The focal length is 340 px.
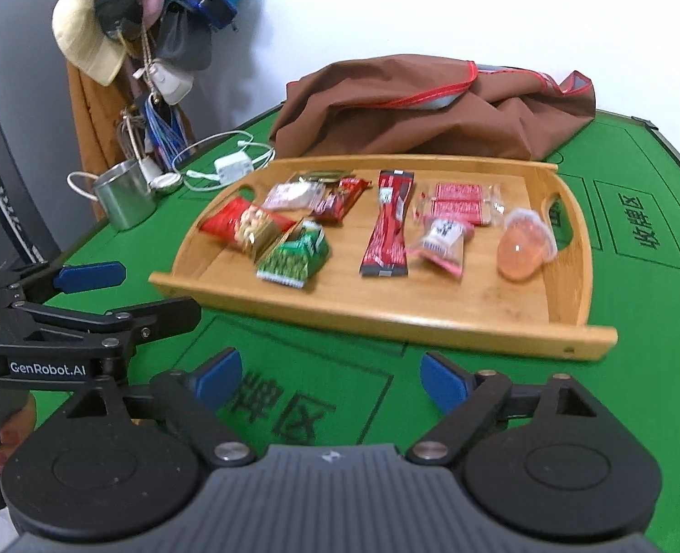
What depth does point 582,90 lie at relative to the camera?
0.46 meters

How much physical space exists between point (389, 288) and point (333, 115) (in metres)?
0.26

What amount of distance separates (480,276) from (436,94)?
224 millimetres

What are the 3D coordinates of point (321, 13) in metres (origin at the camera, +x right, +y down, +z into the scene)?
(-0.045, -0.693, 0.700)

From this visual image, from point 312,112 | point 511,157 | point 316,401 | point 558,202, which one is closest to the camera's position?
point 316,401

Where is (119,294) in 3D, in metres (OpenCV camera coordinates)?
(-0.251, 0.022, 0.329)

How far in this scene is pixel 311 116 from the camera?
0.39 meters

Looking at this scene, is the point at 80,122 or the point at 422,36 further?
the point at 80,122

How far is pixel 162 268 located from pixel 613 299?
0.45 m

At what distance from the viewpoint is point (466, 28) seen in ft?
1.92

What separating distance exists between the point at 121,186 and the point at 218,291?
1.038ft

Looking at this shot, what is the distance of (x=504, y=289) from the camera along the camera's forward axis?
8.92 inches

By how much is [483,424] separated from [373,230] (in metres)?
0.24

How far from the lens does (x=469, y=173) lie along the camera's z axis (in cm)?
36.0

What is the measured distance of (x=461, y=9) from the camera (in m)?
0.56

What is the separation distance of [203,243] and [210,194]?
7.64 inches

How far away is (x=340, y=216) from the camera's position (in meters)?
0.32

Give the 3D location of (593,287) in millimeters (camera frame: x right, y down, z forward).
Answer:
(204, 10, 219)

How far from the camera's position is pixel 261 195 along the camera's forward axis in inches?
15.57

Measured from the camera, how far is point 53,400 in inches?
8.69

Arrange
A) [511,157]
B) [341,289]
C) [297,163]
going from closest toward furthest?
1. [341,289]
2. [511,157]
3. [297,163]

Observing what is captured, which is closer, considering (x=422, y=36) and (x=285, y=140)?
(x=285, y=140)

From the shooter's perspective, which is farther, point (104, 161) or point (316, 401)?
point (104, 161)
